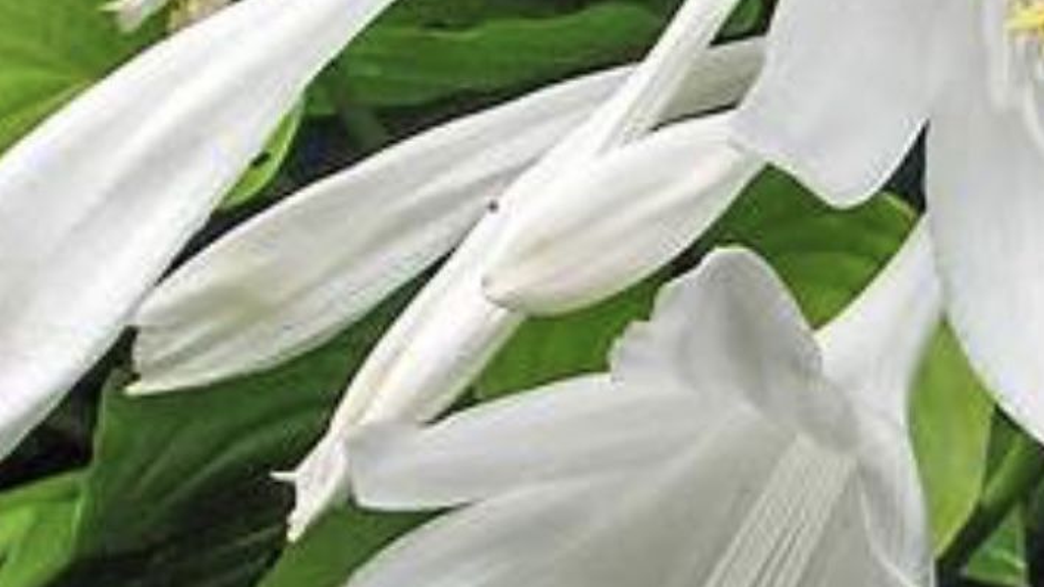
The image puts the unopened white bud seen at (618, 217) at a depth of 45 cm.
